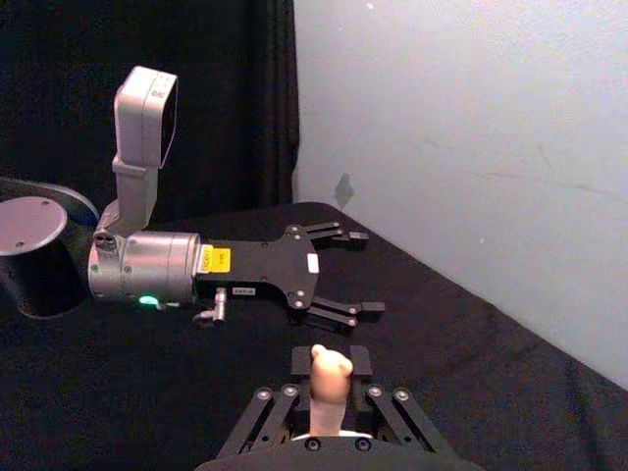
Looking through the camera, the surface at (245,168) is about 94 cm away.
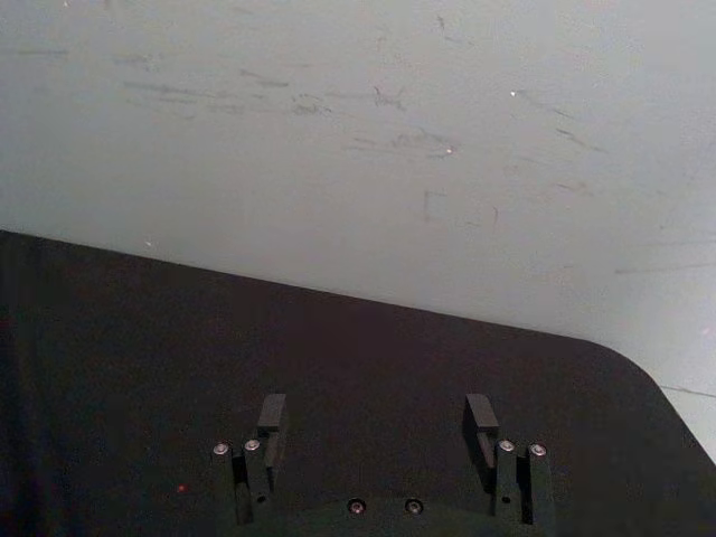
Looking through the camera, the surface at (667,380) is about 45 cm away.
